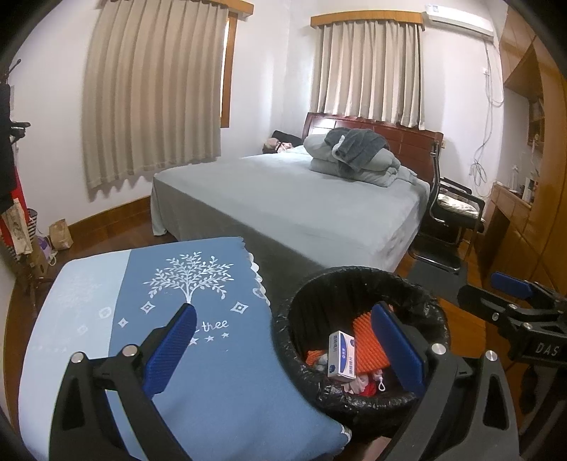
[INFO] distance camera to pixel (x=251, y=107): 8 feet
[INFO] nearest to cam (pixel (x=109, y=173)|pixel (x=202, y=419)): pixel (x=202, y=419)
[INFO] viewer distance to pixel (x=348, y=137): 4 feet
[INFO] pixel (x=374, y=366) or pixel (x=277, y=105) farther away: pixel (x=277, y=105)
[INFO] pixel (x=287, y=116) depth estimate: 9 feet
